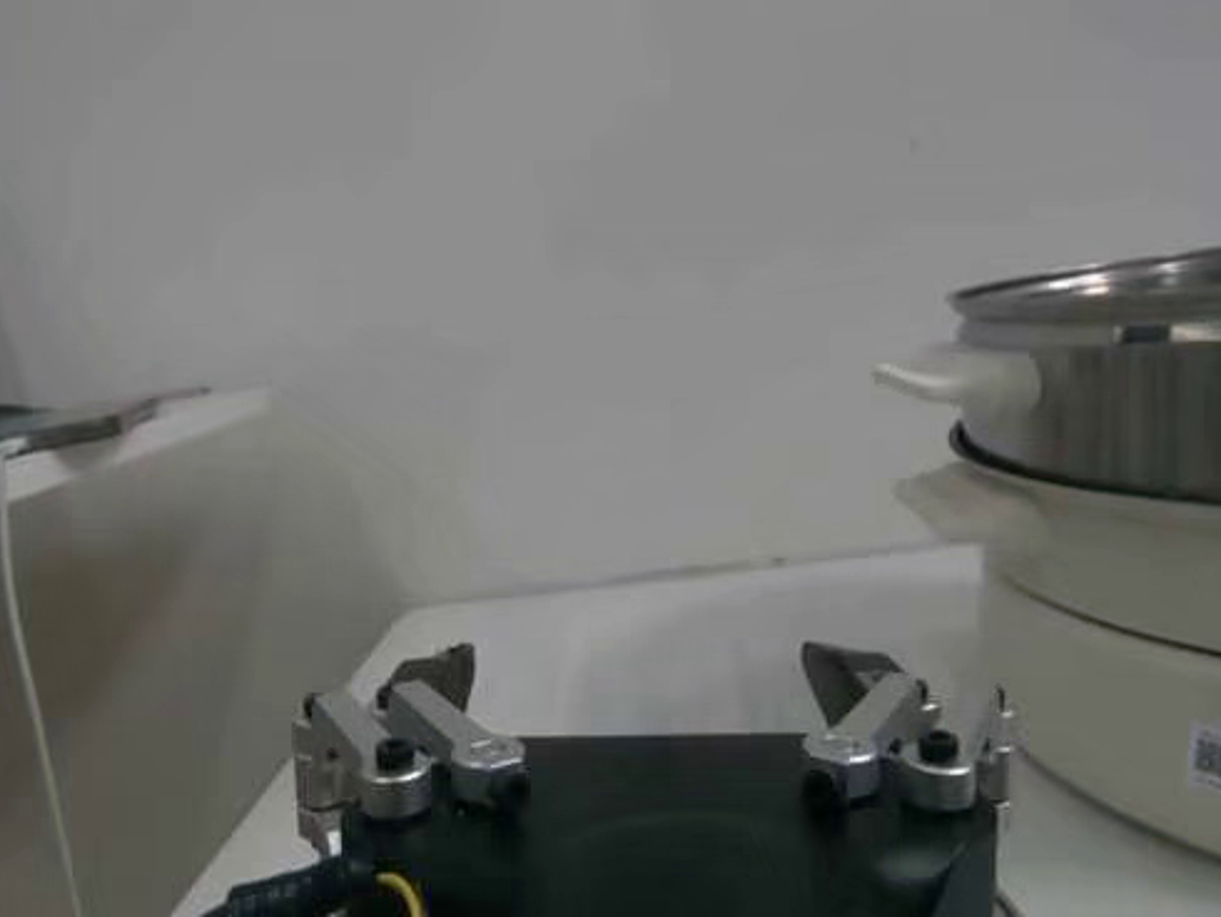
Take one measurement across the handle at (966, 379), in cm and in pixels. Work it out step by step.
Physical size ≈ 7.0 cm
Endpoints: (876, 368), (1039, 388)
Size in pixels = √((1039 - 876)² + (388 - 368)²) = 164 px
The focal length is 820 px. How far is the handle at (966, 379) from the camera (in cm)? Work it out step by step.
Distance = focal length · physical size / size in pixels = 820 · 7.0 / 164 = 35.0 cm
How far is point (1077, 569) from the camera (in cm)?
31.6
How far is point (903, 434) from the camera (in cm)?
67.5
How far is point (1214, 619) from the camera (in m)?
0.276
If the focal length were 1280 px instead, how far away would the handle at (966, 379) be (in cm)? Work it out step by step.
Distance = focal length · physical size / size in pixels = 1280 · 7.0 / 164 = 54.6 cm
